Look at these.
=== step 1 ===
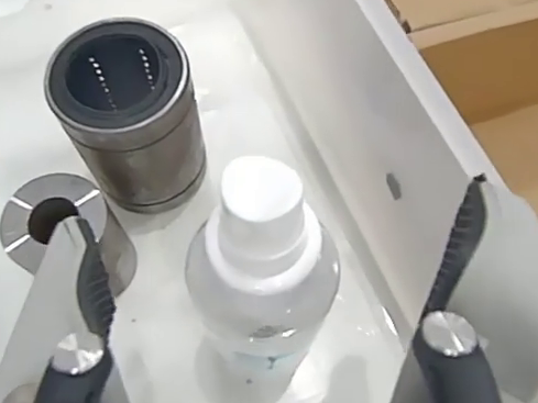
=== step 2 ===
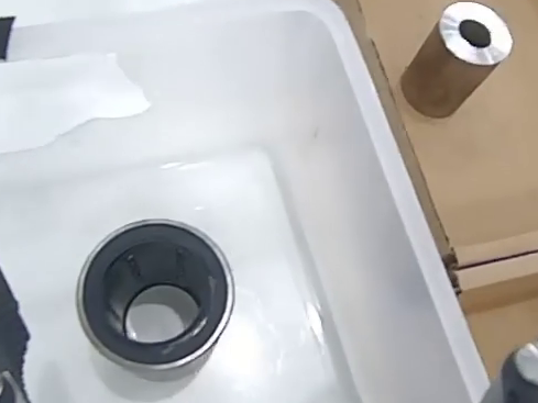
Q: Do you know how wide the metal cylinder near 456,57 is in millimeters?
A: 36
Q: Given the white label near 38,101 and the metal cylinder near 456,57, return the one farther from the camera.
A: metal cylinder
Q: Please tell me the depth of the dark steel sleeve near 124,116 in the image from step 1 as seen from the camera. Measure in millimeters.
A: 178
